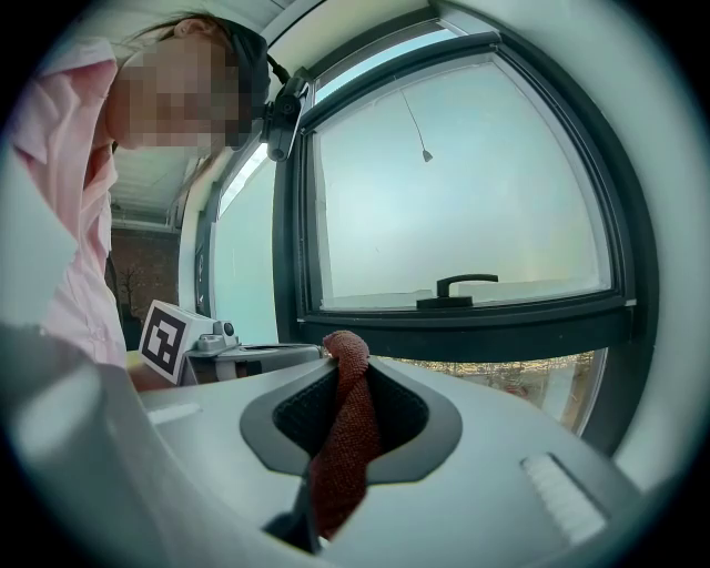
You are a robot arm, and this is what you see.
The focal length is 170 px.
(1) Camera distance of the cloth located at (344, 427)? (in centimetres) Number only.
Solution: 7.8
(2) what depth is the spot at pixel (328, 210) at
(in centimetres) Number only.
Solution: 56.0
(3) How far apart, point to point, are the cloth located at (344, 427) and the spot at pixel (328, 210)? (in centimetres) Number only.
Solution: 58.8
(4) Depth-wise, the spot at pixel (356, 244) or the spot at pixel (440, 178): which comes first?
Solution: spot at pixel (440, 178)
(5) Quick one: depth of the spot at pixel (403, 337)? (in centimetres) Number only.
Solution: 34.9
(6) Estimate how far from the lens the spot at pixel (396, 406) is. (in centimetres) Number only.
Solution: 7.0
